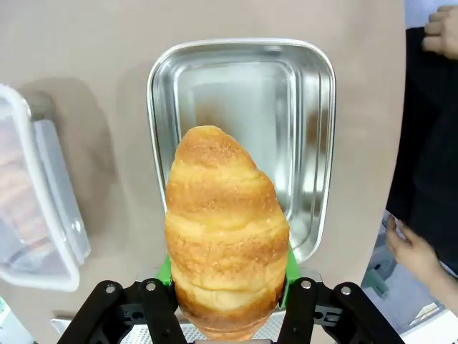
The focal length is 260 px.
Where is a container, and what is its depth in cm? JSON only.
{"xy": [266, 89], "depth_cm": 21.1}
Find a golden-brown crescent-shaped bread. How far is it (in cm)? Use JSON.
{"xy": [227, 228], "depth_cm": 9.4}
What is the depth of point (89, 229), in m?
0.247
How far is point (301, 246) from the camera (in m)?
0.226
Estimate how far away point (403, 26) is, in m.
0.194
